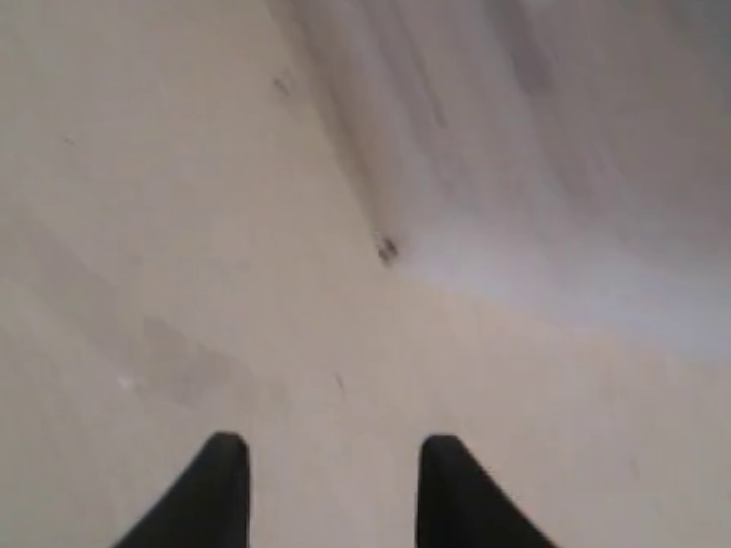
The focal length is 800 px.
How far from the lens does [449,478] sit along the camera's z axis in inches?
4.00

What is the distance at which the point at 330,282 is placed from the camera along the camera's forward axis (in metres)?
0.329

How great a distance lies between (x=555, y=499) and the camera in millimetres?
368

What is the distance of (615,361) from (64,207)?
24.8cm

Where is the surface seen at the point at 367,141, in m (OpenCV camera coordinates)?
(0.001, -0.054, 0.329)

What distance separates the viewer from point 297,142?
0.320 metres

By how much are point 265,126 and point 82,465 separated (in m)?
0.148

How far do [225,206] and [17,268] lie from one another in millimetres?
79

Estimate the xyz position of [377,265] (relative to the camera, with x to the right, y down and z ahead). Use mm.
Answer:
(5, -4, 334)

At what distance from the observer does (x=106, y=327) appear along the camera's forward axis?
0.998 ft

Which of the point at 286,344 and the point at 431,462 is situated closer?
the point at 431,462

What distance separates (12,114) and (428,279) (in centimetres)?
17.3

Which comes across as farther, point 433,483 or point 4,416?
point 4,416

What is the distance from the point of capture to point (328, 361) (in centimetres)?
33.1

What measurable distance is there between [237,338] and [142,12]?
128mm

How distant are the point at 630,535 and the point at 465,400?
109mm

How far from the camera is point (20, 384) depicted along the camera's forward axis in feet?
0.974

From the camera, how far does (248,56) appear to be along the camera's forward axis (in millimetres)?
312

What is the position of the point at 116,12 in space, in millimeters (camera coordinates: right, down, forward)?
(-92, -96, 296)

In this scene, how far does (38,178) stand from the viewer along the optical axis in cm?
29.3

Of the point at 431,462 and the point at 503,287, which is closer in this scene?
the point at 431,462
